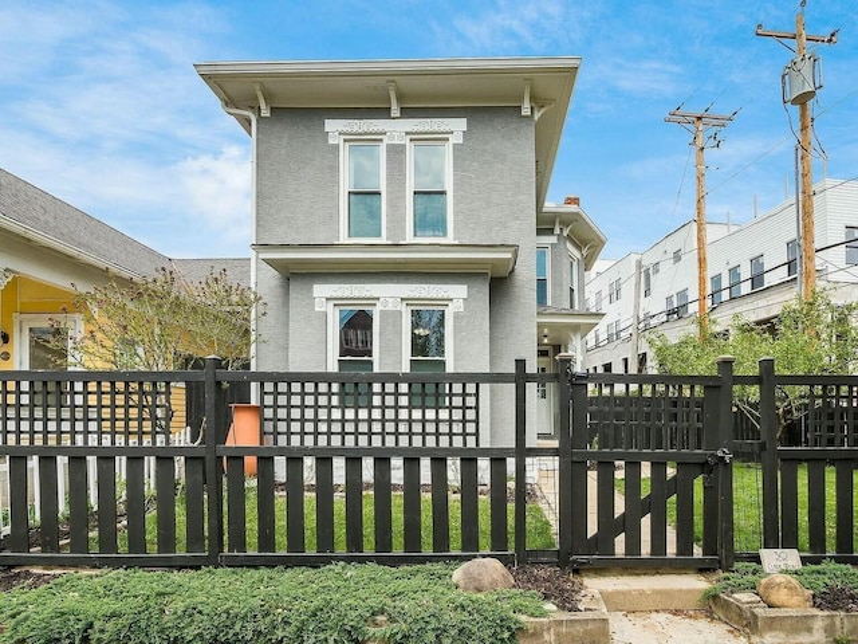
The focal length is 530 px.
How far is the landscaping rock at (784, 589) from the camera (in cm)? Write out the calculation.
Opposite edges: (756, 592), (811, 592)
Actual size ≈ 35.9 cm
Size in the image = 811 − 756 = 55 px
Distance = focal length × actual size ÷ size in the image = 530 × 35.9 ÷ 55 = 345.9 cm
